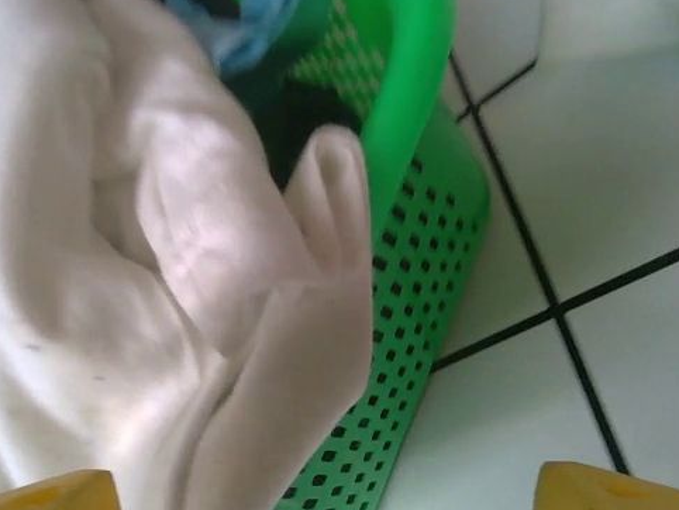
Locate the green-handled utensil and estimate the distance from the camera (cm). I don't see any green-handled utensil in this image.
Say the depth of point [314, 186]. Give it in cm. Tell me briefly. It's roughly 11.1cm from the lens.
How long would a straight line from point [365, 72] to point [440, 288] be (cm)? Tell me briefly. I'd say 8.5cm.
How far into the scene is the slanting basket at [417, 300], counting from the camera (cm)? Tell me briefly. 17.5cm or so.
